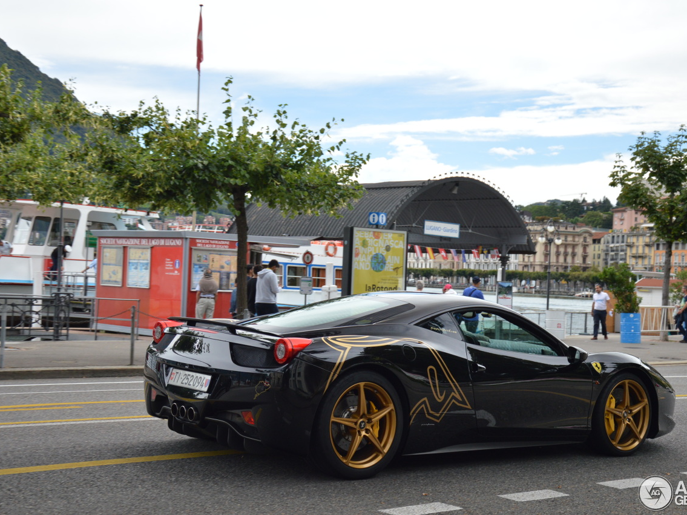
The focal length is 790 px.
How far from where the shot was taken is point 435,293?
21.0 feet

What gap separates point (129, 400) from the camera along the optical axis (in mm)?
9302

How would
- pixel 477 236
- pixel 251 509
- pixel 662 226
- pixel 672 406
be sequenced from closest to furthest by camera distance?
pixel 251 509 < pixel 672 406 < pixel 662 226 < pixel 477 236

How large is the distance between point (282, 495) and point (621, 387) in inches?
133

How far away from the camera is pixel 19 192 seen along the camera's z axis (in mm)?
17798

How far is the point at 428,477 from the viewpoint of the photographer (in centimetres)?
560

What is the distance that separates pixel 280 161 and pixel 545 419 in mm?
10814

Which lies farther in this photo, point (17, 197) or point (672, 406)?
point (17, 197)

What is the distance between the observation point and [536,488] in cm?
543

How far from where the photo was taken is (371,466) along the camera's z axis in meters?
5.38

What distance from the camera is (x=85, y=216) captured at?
2648cm

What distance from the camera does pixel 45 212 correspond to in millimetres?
25569

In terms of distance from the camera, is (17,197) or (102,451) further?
(17,197)

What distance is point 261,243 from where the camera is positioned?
29394 millimetres

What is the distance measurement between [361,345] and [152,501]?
5.42 feet

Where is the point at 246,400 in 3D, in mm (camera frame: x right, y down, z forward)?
(-616, 909, 5052)

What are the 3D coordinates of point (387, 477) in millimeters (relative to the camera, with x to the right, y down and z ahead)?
(306, 1526, 5505)

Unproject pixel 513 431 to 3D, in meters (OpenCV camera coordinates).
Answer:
(1.30, 1.33, 6.09)

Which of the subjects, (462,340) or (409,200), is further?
(409,200)

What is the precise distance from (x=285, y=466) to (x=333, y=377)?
3.15 ft

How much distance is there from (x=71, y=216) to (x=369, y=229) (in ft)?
42.3

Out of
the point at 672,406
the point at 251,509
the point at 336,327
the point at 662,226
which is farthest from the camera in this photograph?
the point at 662,226

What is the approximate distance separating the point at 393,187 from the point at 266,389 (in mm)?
41608
